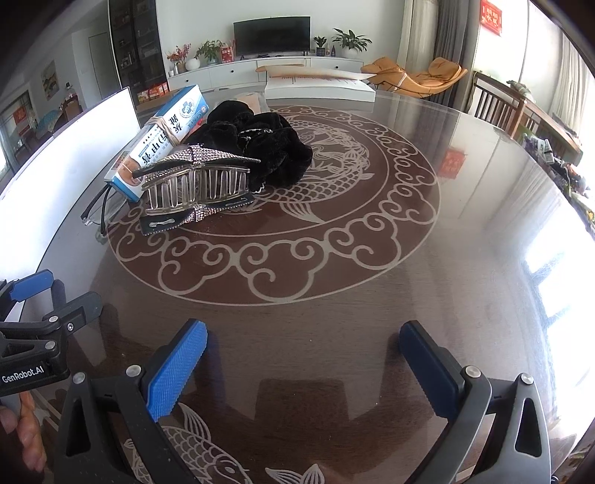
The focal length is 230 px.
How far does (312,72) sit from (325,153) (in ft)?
1.019

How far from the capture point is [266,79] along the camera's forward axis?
209.4cm

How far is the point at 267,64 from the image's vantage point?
1932 mm

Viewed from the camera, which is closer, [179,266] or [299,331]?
[299,331]

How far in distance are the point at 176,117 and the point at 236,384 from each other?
0.806 feet

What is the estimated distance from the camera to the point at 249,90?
394 mm

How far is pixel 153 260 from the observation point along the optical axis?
5.54 inches

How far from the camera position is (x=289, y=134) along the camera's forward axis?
0.526 ft

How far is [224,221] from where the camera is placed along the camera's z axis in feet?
0.527

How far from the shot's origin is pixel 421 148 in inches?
9.40

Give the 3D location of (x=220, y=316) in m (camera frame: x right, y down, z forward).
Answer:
(-0.045, 0.034, 0.119)

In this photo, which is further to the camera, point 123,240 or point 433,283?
point 123,240

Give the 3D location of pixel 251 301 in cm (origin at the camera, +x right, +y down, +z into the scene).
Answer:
(-2.8, 2.6, 12.5)

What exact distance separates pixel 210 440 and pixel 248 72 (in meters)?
2.987

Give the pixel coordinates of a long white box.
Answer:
[63, 164]

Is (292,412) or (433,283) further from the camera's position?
(433,283)

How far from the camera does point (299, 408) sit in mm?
91

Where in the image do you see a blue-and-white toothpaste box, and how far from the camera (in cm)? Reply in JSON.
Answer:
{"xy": [164, 140], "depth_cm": 18.2}

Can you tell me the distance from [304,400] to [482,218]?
215 mm
